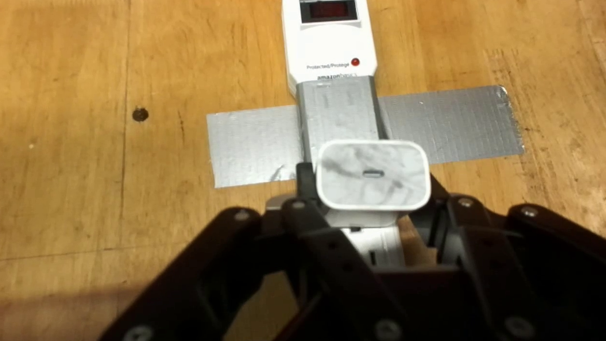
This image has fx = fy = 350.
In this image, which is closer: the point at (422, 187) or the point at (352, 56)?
point at (422, 187)
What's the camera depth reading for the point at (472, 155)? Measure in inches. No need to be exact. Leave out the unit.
8
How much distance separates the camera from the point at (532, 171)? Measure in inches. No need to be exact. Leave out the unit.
8
